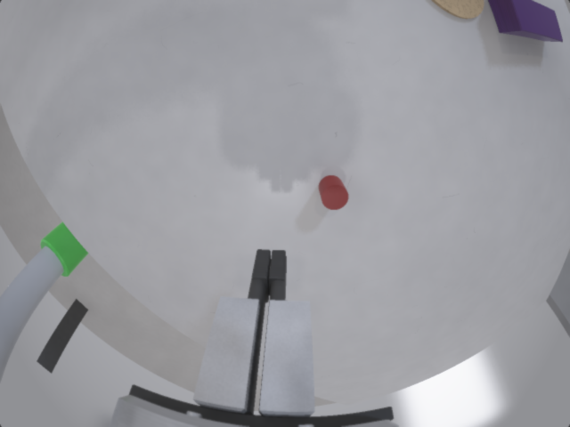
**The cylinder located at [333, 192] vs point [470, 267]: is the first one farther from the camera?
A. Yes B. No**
B. No

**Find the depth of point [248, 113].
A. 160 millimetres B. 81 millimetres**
A. 160 millimetres

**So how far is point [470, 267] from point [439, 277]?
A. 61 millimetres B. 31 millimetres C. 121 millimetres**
A. 61 millimetres

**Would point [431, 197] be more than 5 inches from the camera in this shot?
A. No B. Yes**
B. Yes

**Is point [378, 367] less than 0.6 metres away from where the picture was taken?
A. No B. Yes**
B. Yes

